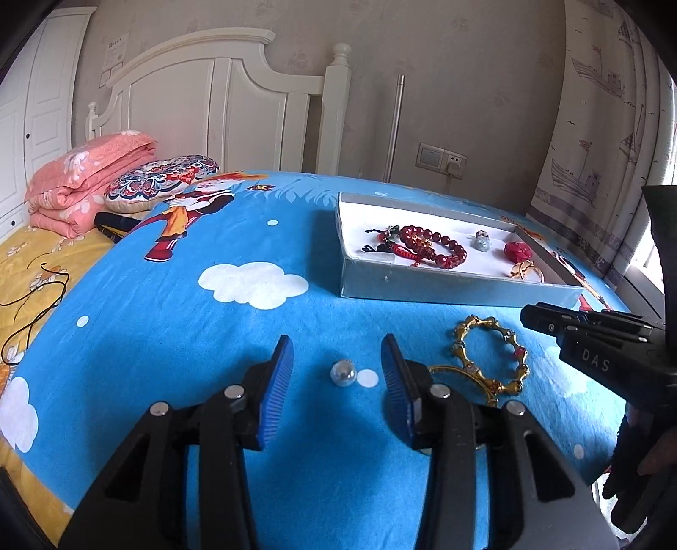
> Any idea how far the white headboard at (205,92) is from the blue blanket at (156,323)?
100.7 cm
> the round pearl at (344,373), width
1.4 cm
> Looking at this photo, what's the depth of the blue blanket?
14.5 cm
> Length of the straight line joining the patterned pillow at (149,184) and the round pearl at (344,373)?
66.9 cm
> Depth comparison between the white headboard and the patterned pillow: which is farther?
The white headboard
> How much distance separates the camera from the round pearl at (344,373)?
13.2 cm
